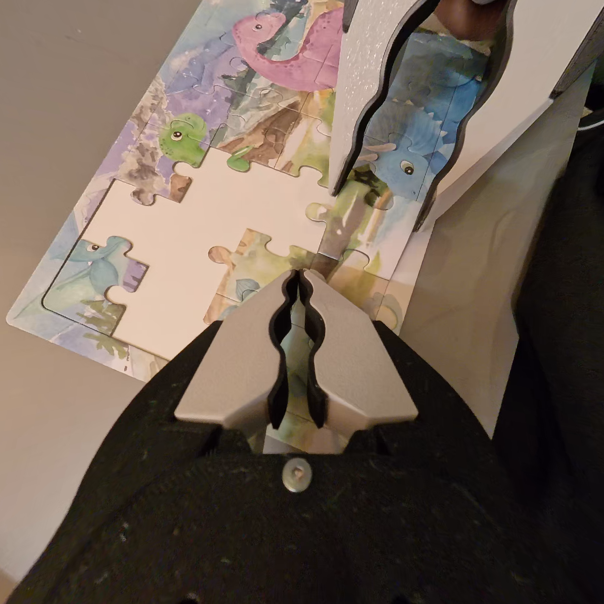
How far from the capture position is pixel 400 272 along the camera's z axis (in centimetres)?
15.6

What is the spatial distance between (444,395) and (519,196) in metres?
0.17

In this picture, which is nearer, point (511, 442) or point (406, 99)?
point (511, 442)

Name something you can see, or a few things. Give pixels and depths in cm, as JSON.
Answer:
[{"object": "puzzle", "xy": [203, 212], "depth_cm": 16.4}, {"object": "pink dinosaur", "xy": [289, 74], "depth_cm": 18.2}]

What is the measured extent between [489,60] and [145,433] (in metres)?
0.30

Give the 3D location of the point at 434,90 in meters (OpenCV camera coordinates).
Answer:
(0.094, -0.150, 0.180)

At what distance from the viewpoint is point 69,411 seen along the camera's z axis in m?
0.14

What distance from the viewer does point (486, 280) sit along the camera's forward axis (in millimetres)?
155

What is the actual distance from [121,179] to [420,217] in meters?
0.19

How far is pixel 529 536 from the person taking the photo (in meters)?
0.05

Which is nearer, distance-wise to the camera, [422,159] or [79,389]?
[79,389]

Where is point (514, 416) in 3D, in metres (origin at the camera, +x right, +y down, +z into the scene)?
(0.120, 0.064, 0.143)

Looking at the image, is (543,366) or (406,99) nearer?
(543,366)

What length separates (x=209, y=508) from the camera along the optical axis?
0.149 ft

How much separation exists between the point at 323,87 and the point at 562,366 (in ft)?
0.73

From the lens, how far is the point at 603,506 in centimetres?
11.5

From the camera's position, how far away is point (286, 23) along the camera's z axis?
0.19m

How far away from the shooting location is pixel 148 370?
144 millimetres
